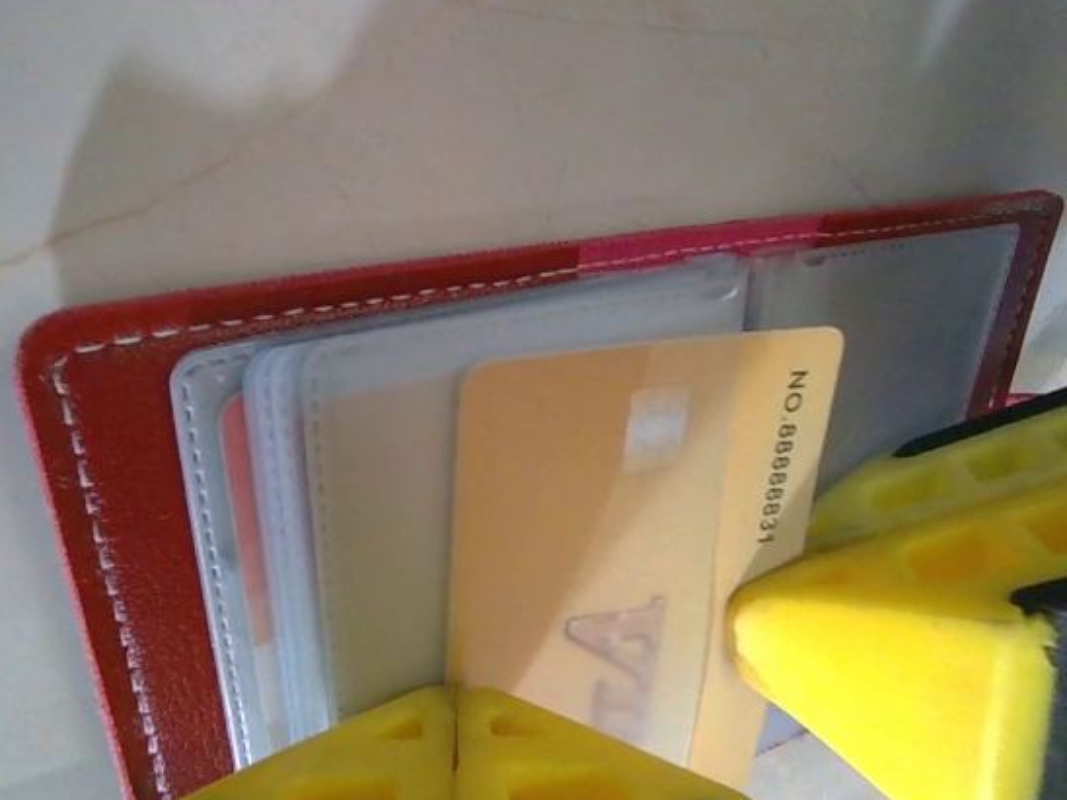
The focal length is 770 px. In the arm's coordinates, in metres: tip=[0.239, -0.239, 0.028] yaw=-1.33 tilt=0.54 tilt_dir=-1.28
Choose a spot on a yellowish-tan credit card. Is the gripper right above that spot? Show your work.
Yellowish-tan credit card: pixel (639, 524)
Where the gripper would land: (408, 668)
Gap right in the image ≈ 0.028 m
Gap up in the image ≈ 0.019 m
Image right, in the arm's axes = (cos(yaw), sin(yaw)) = (cos(-1.33), sin(-1.33)) = (0.238, -0.971)
Image up, in the arm's axes = (-sin(yaw), cos(yaw)) = (0.971, 0.238)
Move = gap right * image right + gap up * image up = 0.028 * (0.238, -0.971) + 0.019 * (0.971, 0.238) = (0.025, -0.023) m
New position = tip + move = (0.239, -0.239) + (0.025, -0.023) = (0.264, -0.262) m
Length of the move = sqrt(0.025^2 + (-0.023)^2) = 0.034 m
Lined up (within 0.02 m)? 0.034 >= 0.02, so no
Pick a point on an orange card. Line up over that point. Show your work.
Orange card: pixel (254, 582)
Where the gripper would land: (408, 668)
Gap right in the image ≈ -0.019 m
Gap up in the image ≈ 0.022 m
Image right, in the arm's axes = (cos(yaw), sin(yaw)) = (cos(-1.33), sin(-1.33)) = (0.238, -0.971)
Image up, in the arm's axes = (-sin(yaw), cos(yaw)) = (0.971, 0.238)
Move = gap right * image right + gap up * image up = -0.019 * (0.238, -0.971) + 0.022 * (0.971, 0.238) = (0.017, 0.024) m
New position = tip + move = (0.239, -0.239) + (0.017, 0.024) = (0.256, -0.215) m
Length of the move = sqrt(0.017^2 + 0.024^2) = 0.029 m
Lined up before the move (within 0.02 m)? 0.029 >= 0.02, so no
